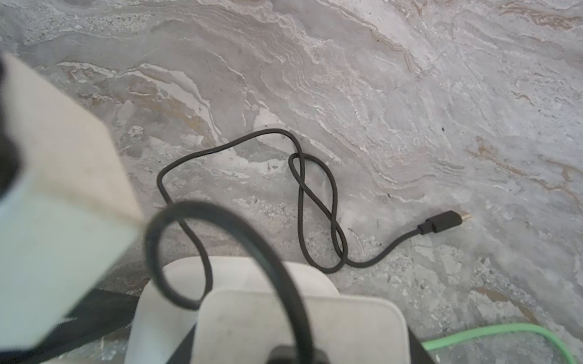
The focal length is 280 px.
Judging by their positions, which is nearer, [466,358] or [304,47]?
[466,358]

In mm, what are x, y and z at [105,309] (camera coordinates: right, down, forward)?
(-79, 50, 122)

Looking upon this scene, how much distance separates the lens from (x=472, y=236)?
0.17 meters

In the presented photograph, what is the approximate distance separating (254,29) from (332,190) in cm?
12.2

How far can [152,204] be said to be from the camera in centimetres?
17.1

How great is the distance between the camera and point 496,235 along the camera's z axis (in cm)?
17.0

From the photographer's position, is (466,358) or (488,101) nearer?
(466,358)

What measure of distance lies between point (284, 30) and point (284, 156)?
0.295ft

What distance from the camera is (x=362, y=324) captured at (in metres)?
0.07

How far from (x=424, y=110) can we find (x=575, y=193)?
10.1cm

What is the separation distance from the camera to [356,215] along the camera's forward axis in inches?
6.74

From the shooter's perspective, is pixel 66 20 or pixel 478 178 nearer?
pixel 478 178

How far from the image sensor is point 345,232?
0.553 feet

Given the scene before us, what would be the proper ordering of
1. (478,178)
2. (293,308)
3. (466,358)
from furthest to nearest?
(478,178), (466,358), (293,308)

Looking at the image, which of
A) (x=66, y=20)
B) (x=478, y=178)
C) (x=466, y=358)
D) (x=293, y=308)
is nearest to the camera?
(x=293, y=308)

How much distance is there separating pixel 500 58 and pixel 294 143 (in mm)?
158

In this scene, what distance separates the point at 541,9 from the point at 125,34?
30.5 centimetres

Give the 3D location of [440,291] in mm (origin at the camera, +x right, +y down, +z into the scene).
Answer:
(83, 57, 162)

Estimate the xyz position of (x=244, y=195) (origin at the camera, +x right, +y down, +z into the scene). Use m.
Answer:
(-0.029, 0.007, 0.173)

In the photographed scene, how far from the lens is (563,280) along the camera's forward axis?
16.5 centimetres

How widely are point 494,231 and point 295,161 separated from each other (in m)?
0.12

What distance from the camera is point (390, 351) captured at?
72 millimetres

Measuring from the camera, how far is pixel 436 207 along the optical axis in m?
0.17
